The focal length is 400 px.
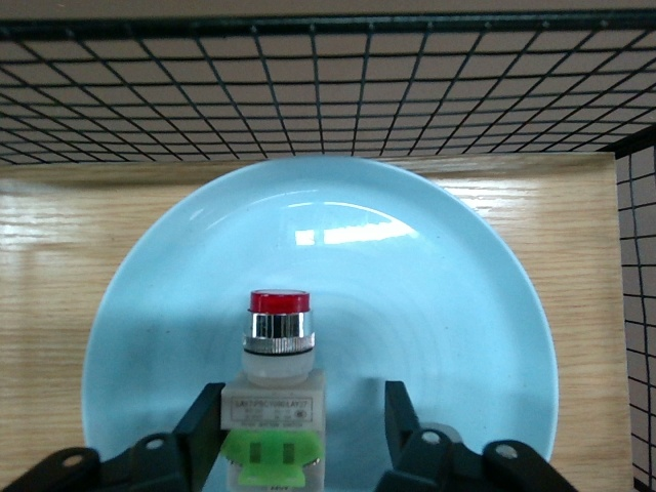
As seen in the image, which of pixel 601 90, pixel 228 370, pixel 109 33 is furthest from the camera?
pixel 228 370

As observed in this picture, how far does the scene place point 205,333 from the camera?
0.566 feet

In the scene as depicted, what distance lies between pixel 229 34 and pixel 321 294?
4.28 inches

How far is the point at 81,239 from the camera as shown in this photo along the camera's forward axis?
181 millimetres

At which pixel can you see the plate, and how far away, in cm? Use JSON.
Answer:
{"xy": [431, 306], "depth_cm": 17.4}

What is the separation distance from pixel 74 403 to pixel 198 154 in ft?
0.415

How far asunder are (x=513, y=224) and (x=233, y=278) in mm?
133

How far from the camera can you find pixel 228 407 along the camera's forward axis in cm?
14.3

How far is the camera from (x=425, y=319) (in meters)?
0.174

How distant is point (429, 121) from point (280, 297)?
0.091 m

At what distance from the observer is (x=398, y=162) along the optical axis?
0.623ft

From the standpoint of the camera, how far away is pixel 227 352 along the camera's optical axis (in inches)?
6.81

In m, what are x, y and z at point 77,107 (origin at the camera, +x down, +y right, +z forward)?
(-0.051, -0.090, 0.139)

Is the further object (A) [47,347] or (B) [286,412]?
(A) [47,347]

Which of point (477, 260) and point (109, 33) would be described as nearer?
point (109, 33)

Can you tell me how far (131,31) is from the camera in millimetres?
90

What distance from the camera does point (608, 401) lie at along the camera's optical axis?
7.39 inches

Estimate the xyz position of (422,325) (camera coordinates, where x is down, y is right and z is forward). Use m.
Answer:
(0.033, 0.040, 0.174)
